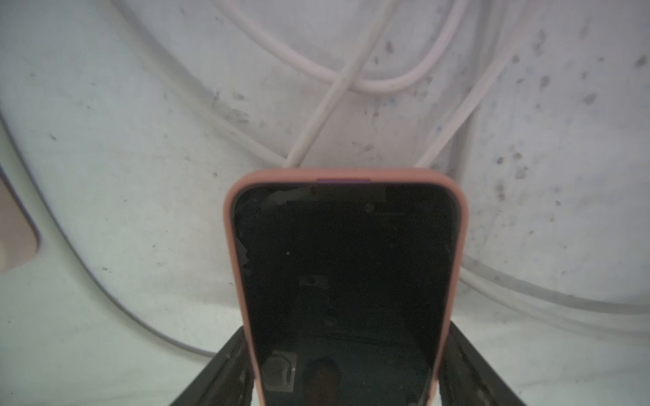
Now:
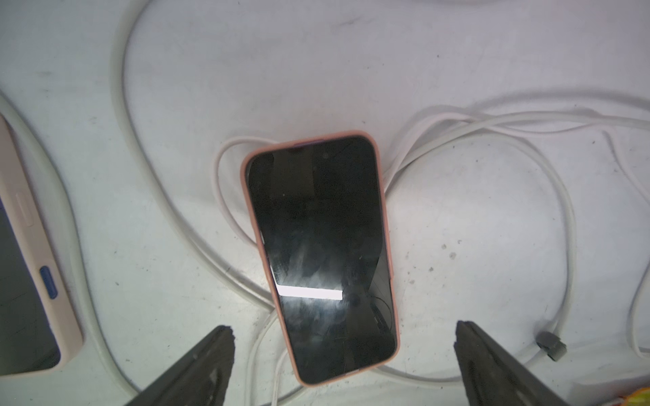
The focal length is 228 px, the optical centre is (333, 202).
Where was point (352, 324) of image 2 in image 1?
moved
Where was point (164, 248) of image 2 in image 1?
[103, 60]
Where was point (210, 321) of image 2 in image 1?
[205, 202]
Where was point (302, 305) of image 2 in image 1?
moved
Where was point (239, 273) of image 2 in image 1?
[237, 103]
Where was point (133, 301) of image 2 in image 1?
[84, 169]
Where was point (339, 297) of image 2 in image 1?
moved
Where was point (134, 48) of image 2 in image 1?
out of view
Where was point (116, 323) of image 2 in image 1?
[73, 209]
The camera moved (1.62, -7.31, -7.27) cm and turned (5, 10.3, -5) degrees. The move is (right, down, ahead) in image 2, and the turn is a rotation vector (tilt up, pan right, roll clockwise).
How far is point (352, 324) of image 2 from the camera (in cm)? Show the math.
Match in image 1: it moved, so can't triangulate
Depth by eye ≈ 14.4 cm
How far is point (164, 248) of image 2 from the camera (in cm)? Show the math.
Match in image 1: (103, 60)
Lens distortion: small, but non-square pixels can throw off triangulation
Depth by eye ≈ 14.0 cm
